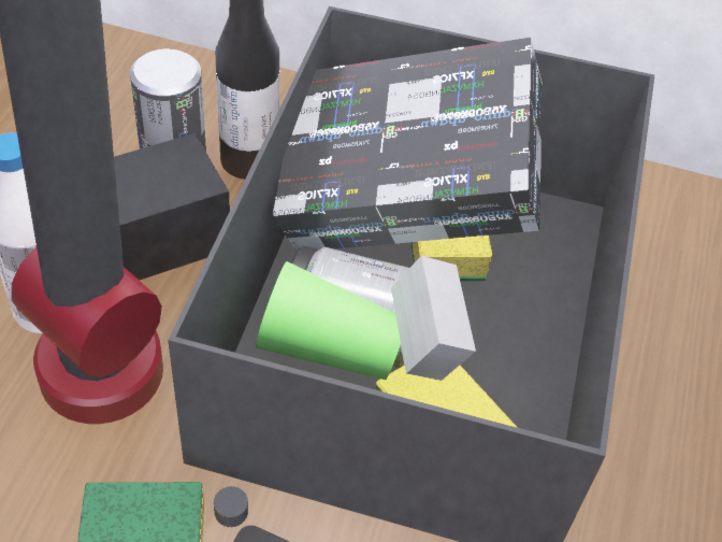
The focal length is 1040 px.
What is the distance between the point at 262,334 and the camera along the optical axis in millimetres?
796

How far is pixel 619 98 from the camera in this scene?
94.9 centimetres

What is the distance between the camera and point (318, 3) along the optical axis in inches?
51.43

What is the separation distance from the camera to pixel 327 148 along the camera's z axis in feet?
2.940

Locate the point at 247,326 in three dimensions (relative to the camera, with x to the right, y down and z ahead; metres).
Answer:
(-0.101, 0.050, 0.925)

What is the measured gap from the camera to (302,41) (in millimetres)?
1358

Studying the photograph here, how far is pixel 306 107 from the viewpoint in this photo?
931 mm

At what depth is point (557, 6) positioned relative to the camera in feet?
3.966

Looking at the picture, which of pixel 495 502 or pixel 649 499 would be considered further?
pixel 649 499

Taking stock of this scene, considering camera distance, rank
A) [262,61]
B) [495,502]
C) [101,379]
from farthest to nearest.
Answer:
[262,61], [101,379], [495,502]

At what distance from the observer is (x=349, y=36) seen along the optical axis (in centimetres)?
97.4

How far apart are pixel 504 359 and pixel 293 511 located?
0.236 m

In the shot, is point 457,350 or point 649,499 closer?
point 457,350

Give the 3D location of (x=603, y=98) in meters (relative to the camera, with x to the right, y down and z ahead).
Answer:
(0.221, -0.157, 0.953)

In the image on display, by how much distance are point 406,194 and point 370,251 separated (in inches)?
6.23

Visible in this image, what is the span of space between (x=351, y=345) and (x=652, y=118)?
2.149 ft

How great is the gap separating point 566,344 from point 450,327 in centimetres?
20.9
